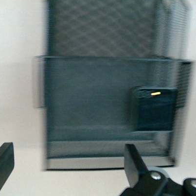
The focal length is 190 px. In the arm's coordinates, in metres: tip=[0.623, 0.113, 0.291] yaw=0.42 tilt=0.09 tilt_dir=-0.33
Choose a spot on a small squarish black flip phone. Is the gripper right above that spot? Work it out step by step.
Small squarish black flip phone: at (154, 109)
Going straight down, the gripper lands at: (69, 84)
Offset right in the image ≈ 0.152 m
Offset up in the image ≈ -0.026 m
Image right, in the arm's axes = (cos(yaw), sin(yaw)) = (cos(0.42), sin(0.42)) = (0.913, 0.408)
Image up, in the arm's axes = (-sin(yaw), cos(yaw)) = (-0.408, 0.913)
Move = offset right · image right + offset up · image up = 0.152 · (0.913, 0.408) + (-0.026) · (-0.408, 0.913) = (0.149, 0.038) m
Target = tip + move = (0.623, 0.113) + (0.149, 0.038) = (0.772, 0.151) m
Distance to move = √(0.149² + 0.038²) = 0.154 m
Lined up (within 0.02 m)? 0.154 ≥ 0.02, so no
